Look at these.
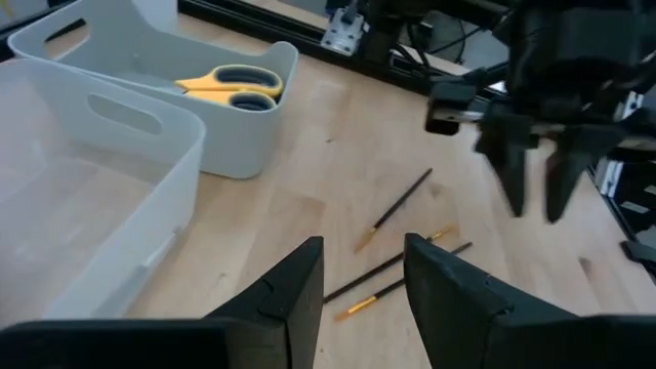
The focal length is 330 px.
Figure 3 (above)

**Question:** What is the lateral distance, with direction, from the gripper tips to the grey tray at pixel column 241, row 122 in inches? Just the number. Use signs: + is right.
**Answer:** -3.1

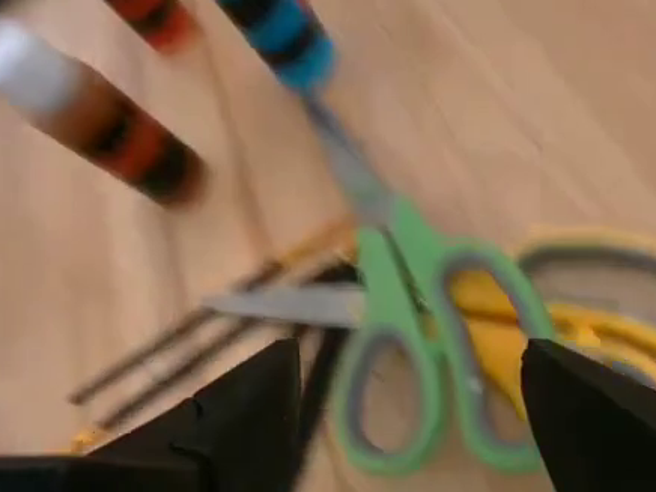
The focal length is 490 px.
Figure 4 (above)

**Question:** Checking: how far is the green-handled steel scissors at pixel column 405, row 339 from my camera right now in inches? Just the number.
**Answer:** 6.5

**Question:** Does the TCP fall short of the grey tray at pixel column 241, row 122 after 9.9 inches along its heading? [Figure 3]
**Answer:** no

